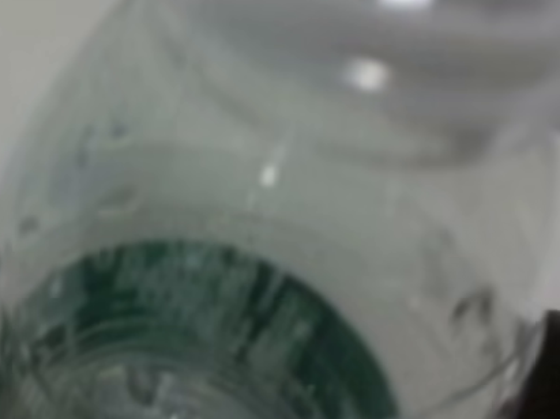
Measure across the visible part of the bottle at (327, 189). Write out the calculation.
Actual size ≈ 16.9 cm
Edges: (2, 189), (552, 189)
Apparent size = 552 - 2 = 550 px
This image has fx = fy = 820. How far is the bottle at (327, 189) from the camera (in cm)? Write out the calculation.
Depth = focal length * actual size / apparent size = 820 * 16.9 / 550 = 25.2 cm
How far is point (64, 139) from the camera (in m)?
0.240
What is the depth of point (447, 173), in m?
0.254
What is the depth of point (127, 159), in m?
0.237
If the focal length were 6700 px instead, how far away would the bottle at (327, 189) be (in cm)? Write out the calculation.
Depth = focal length * actual size / apparent size = 6700 * 16.9 / 550 = 205.9 cm
